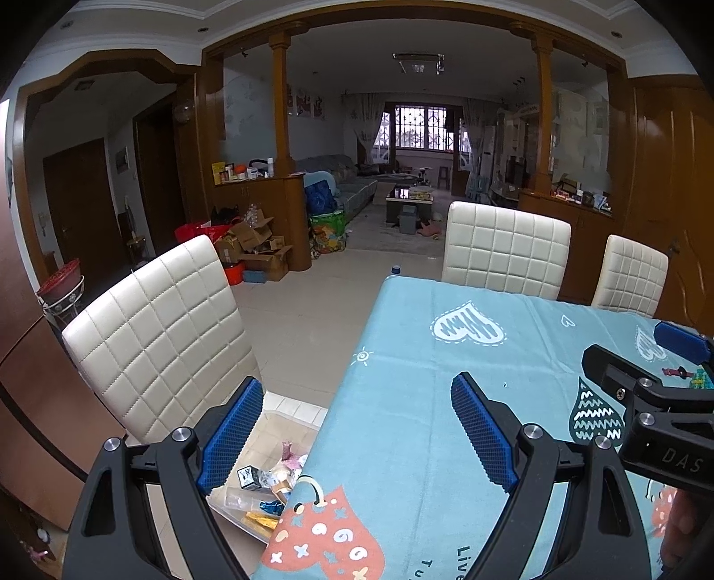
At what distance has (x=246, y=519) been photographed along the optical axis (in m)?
0.415

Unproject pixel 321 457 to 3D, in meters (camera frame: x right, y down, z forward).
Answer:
(-0.049, 0.210, 0.330)

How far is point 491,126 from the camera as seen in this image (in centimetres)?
410.3

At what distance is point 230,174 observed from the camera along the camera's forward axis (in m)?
2.201

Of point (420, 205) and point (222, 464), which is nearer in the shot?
point (222, 464)

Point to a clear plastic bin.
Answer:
[277,417]

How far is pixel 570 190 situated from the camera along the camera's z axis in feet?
5.369

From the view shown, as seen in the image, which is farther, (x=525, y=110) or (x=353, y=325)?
(x=525, y=110)

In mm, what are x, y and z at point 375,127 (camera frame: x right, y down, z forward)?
(404, -3738, 4978)

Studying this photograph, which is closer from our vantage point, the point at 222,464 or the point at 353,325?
the point at 222,464

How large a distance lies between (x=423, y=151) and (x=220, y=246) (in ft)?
15.708

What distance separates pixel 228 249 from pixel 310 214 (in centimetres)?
91.8

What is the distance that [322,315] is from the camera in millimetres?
1904

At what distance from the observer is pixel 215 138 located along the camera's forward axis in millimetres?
1985

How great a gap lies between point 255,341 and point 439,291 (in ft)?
4.429

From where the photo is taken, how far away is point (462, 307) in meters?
0.611

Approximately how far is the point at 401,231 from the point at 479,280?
2.658m

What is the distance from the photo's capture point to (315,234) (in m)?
2.671
